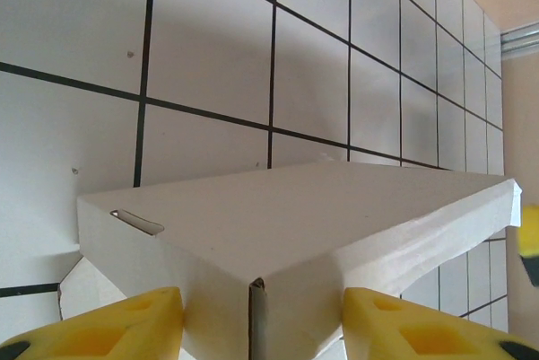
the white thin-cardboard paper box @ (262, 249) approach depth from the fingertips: 0.7 cm.
